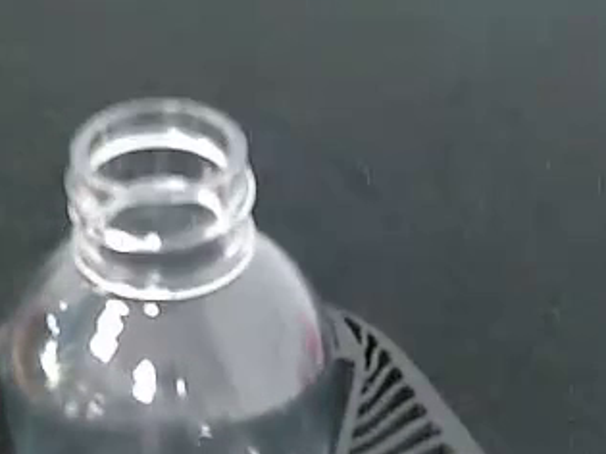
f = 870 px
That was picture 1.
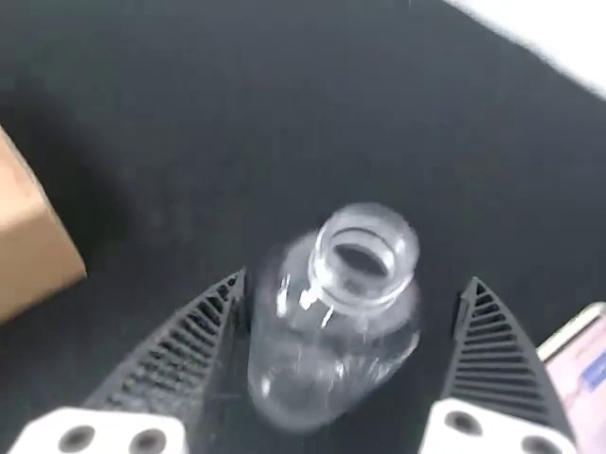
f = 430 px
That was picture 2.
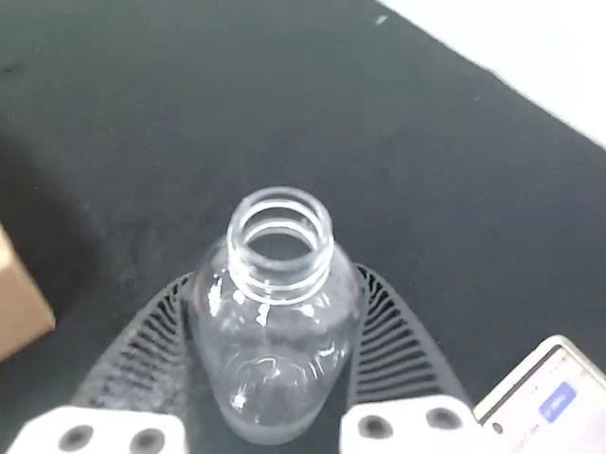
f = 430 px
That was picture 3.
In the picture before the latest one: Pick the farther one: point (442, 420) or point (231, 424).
Point (231, 424)
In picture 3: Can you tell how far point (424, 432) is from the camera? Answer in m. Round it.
About 0.07 m
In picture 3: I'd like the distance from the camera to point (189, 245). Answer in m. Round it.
About 0.23 m
